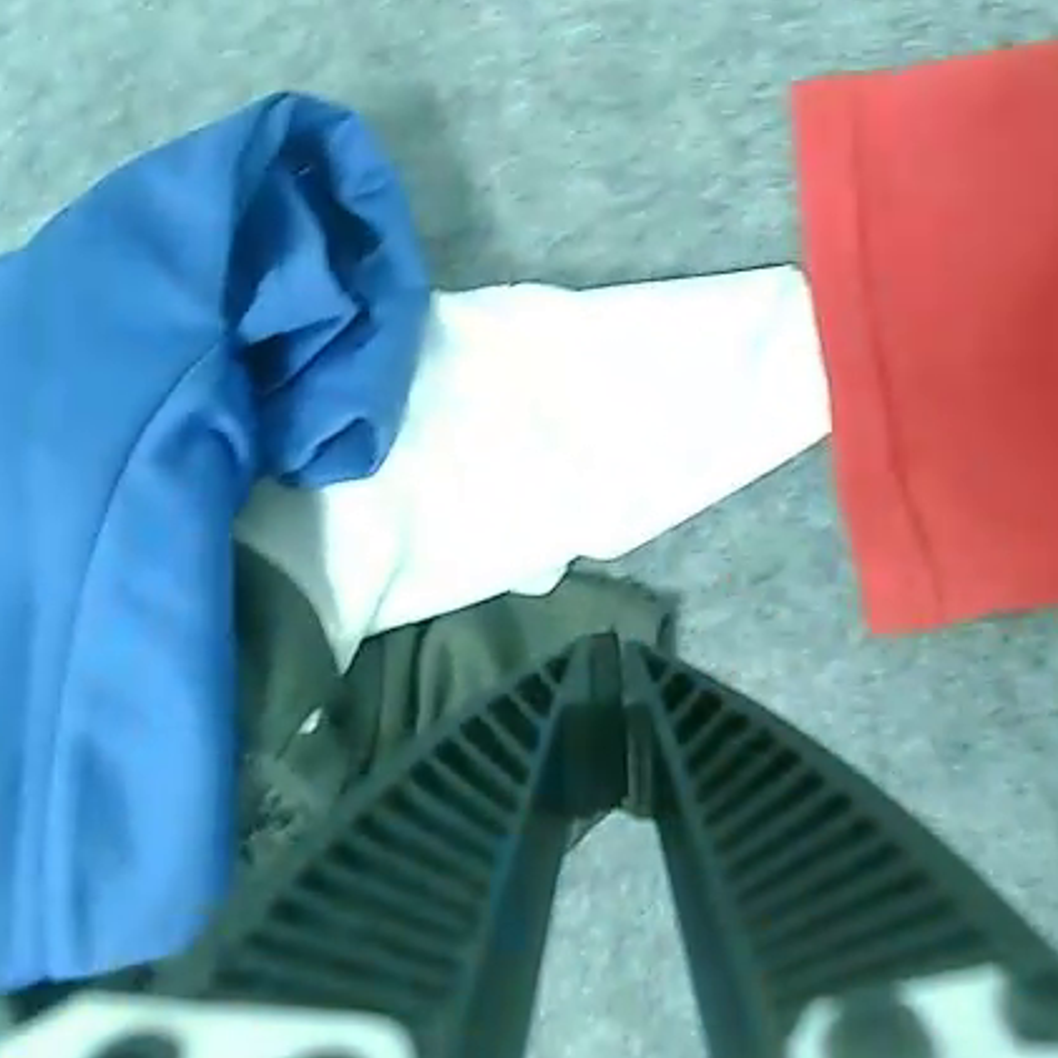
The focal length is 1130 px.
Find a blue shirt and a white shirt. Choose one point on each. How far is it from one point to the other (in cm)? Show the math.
Blue shirt: at (91, 523), depth ≈ 23.6 cm
White shirt: at (594, 425), depth ≈ 29.2 cm
Difference across the image ≈ 10.2 cm
Depth difference = 29.2 - 23.6 = 5.6 cm
Distance = √(difference across the image² + depth difference²) = √(10.2² + 5.6²) = 11.6 cm
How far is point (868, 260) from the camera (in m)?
0.298
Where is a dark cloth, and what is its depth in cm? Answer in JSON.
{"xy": [428, 652], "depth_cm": 28.8}
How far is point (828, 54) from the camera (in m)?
0.310
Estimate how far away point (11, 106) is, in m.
0.354
